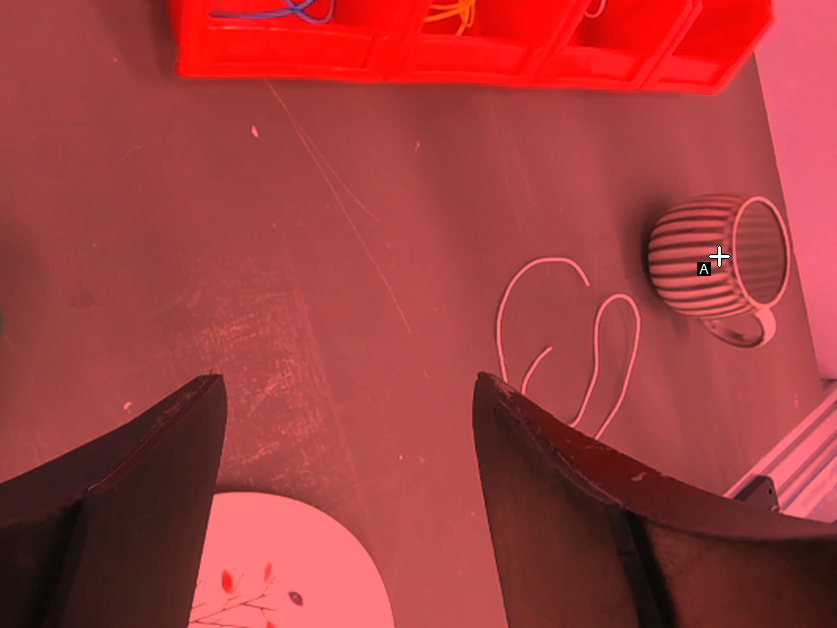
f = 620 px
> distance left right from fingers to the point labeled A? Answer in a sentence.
Compared with the fingertips, the point labeled A sits off to the side by 27.9 cm to the right.
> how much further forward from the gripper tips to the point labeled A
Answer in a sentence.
Only counting the approach direction, the point labeled A is forward of the fingertip plane by 24.5 cm.
